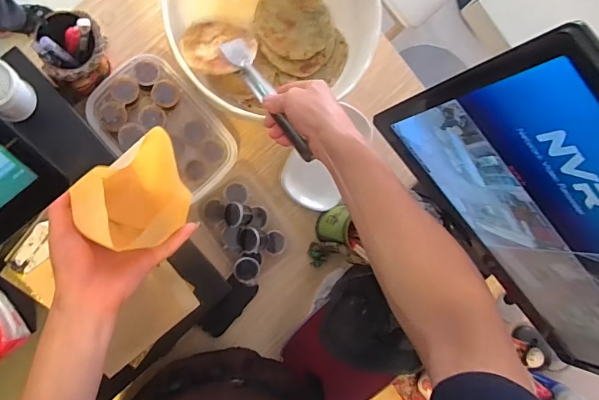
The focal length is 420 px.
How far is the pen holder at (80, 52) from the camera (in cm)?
58.5
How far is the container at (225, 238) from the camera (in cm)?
67.5
